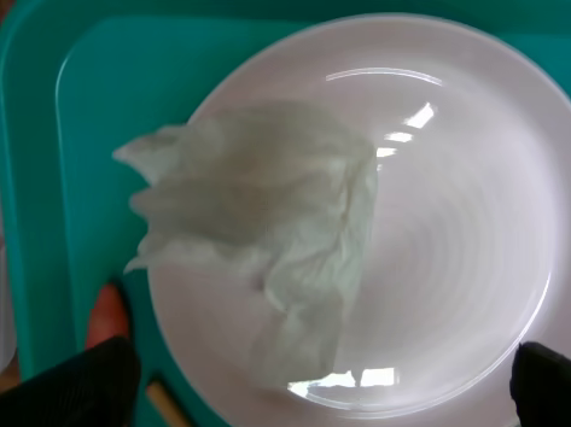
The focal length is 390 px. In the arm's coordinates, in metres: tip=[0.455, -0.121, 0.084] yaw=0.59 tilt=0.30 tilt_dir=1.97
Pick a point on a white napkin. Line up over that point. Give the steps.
White napkin: pixel (260, 174)
Where the gripper would land: (315, 276)
Error right in the image ≈ -0.021 m
Error up in the image ≈ 0.041 m
Image right, in the arm's axes = (cos(yaw), sin(yaw)) = (cos(0.59), sin(0.59)) = (0.831, 0.556)
Image up, in the arm's axes = (-sin(yaw), cos(yaw)) = (-0.556, 0.831)
Move = error right × image right + error up × image up = -0.021 × (0.831, 0.556) + 0.041 × (-0.556, 0.831) = (-0.040, 0.022) m
Target = tip + move = (0.455, -0.121) + (-0.040, 0.022) = (0.415, -0.099) m
Distance to move = √((-0.040)² + 0.022²) = 0.046 m
Lined up before moving (within 0.02 m)? 0.046 ≥ 0.02, so no
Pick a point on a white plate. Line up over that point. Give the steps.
White plate: pixel (490, 259)
Where the gripper would land: (315, 276)
Error right in the image ≈ 0.075 m
Error up in the image ≈ 0.005 m
Image right, in the arm's axes = (cos(yaw), sin(yaw)) = (cos(0.59), sin(0.59)) = (0.831, 0.556)
Image up, in the arm's axes = (-sin(yaw), cos(yaw)) = (-0.556, 0.831)
Move = error right × image right + error up × image up = 0.075 × (0.831, 0.556) + 0.005 × (-0.556, 0.831) = (0.060, 0.046) m
Target = tip + move = (0.455, -0.121) + (0.060, 0.046) = (0.515, -0.075) m
Distance to move = √(0.060² + 0.046²) = 0.076 m
Lined up before moving (within 0.02 m)? 0.076 ≥ 0.02, so no
